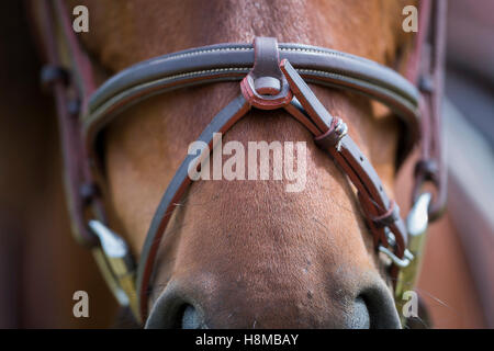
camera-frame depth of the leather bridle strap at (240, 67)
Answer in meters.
Maybe 0.506 m.
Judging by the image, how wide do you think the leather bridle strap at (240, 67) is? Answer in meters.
The leather bridle strap at (240, 67): about 0.022 m.
